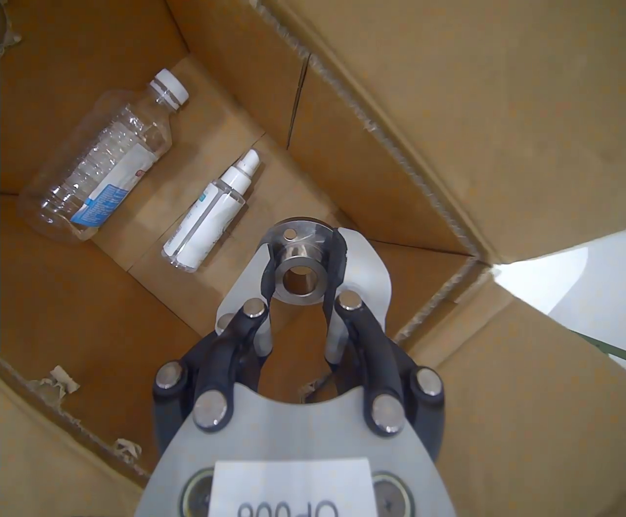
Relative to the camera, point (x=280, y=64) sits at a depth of 13.2 cm.
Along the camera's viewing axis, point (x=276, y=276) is 13.5 cm out.
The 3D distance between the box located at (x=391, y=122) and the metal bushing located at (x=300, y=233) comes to 7.3 cm.
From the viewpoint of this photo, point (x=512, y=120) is 8.4 cm away.
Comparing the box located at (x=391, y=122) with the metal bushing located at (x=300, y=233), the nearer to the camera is the box.
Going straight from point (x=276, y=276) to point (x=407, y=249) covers 11.7 cm.
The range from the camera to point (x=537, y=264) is 31.9 cm.
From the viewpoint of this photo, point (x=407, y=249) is 19.2 cm away.
